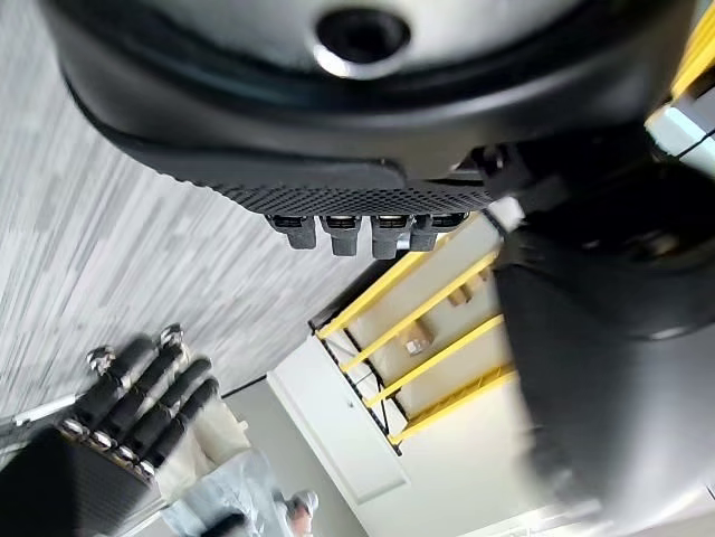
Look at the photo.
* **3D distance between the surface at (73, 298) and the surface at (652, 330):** 53.1 in
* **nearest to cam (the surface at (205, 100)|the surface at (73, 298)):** the surface at (205, 100)
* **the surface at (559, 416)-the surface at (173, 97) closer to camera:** the surface at (173, 97)
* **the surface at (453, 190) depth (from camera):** 3.3 in
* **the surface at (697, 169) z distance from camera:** 2.5 in
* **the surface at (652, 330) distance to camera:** 2.6 in
